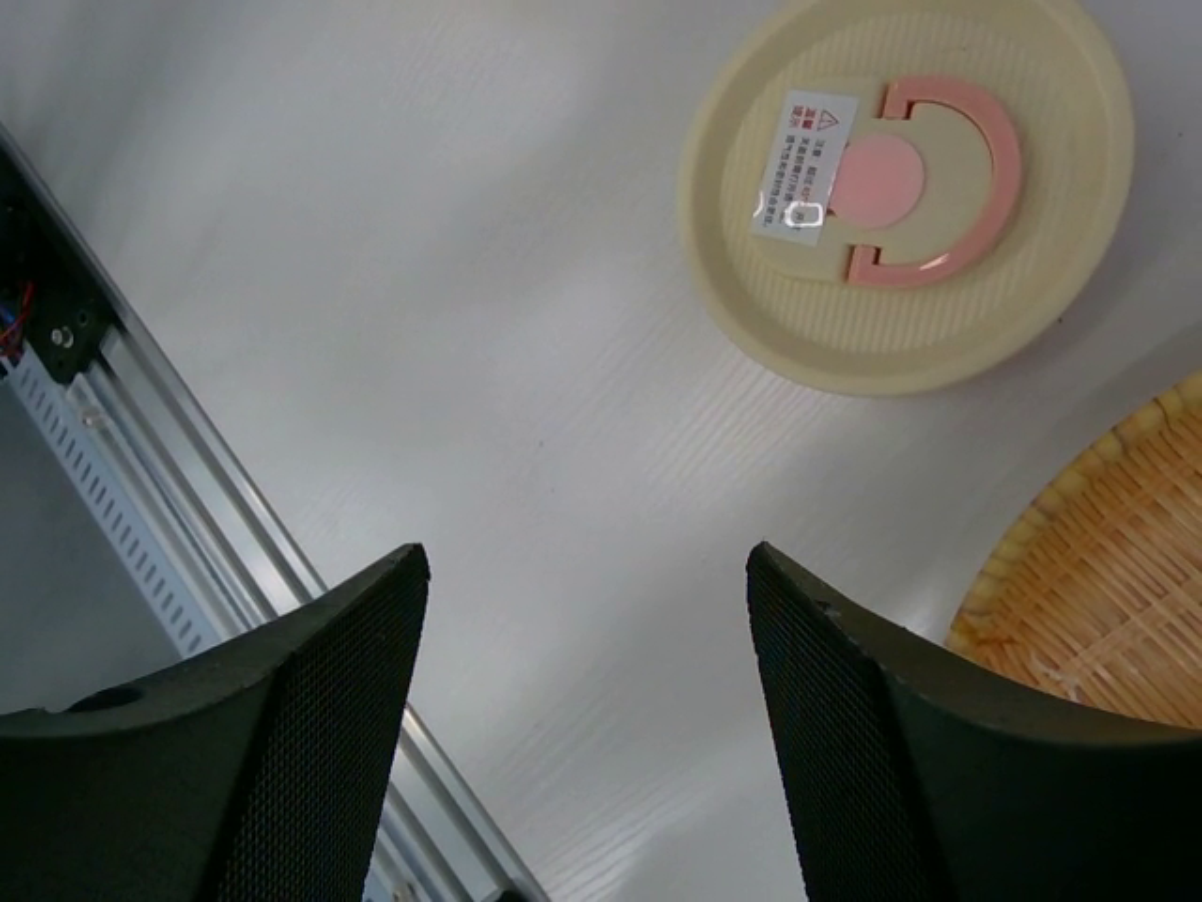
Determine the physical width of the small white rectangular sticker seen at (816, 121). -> 1.9 cm.
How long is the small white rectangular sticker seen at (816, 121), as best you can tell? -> 3.9 cm.
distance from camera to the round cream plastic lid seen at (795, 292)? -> 21.1 cm.
